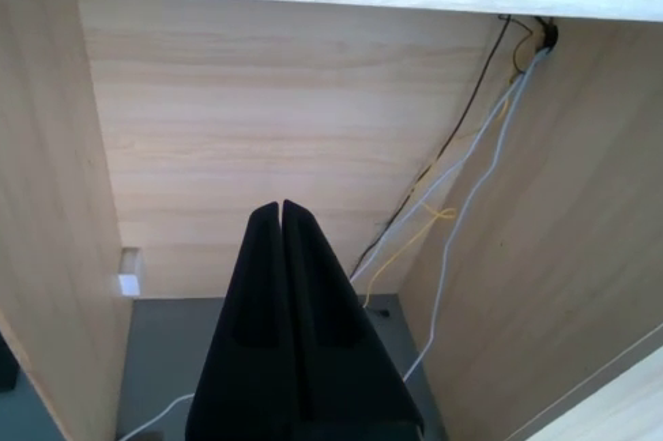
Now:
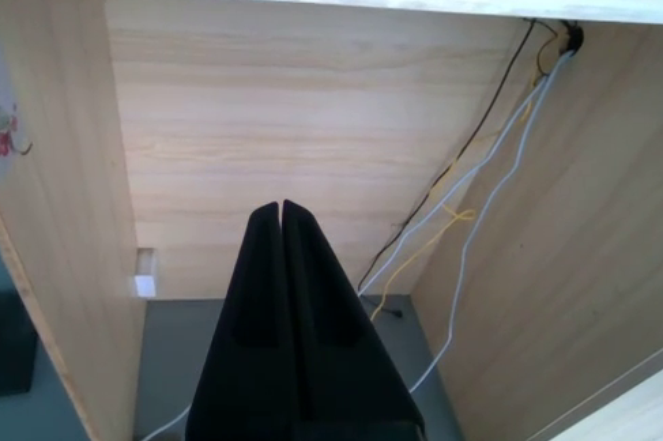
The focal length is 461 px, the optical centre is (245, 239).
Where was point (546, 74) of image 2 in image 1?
[522, 71]
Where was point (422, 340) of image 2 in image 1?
[409, 339]
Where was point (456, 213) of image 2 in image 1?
[437, 211]
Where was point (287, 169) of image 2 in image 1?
[268, 168]
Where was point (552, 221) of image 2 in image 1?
[529, 218]
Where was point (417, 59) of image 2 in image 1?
[393, 57]
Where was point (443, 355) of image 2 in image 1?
[426, 353]
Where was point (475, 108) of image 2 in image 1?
[455, 106]
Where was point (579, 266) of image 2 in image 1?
[555, 263]
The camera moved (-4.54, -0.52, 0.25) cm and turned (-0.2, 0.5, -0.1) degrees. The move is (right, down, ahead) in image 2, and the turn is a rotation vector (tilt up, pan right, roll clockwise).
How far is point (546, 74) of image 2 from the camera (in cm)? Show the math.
Match in image 1: (522, 71)
Lens distortion: small
With the camera's turn undone = (522, 71) rotated by (0.2, -0.5, 0.1) degrees = (517, 71)
Disparity in x = 517 - 546 = -29 px
Pixels from centre = 517 - 245 = 272 px
Depth = (focal length × move right - pixels from centre × move ahead) / disparity = (461 × (-4.54) - 272 × 0.25) / (-29) = (-2092.94 - 68) / (-29) = -2160.94 / (-29) = 74.5 cm
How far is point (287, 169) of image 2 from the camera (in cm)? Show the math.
Match in image 1: (268, 168)
Lens distortion: small
With the camera's turn undone = (268, 168) rotated by (0.2, -0.5, 0.1) degrees = (264, 166)
Disparity in x = 264 - 287 = -23 px
Pixels from centre = 264 - 245 = 19 px
Depth = (focal length × move right - pixels from centre × move ahead) / disparity = (461 × (-4.54) - 19 × 0.25) / (-23) = (-2092.94 - 4.75) / (-23) = -2097.69 / (-23) = 91.2 cm
